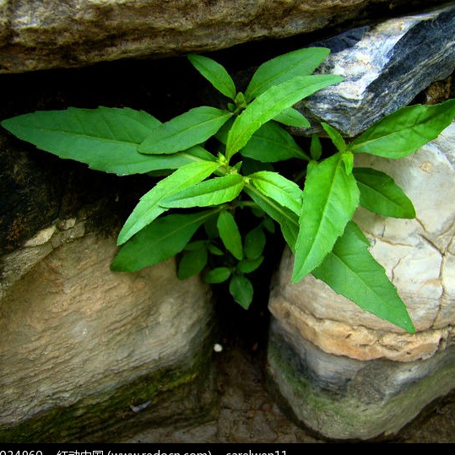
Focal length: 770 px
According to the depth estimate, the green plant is 40 cm from the camera.
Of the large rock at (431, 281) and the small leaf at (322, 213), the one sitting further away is the large rock.
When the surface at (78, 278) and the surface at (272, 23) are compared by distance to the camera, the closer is the surface at (272, 23).
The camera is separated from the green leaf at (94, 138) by 40 cm.
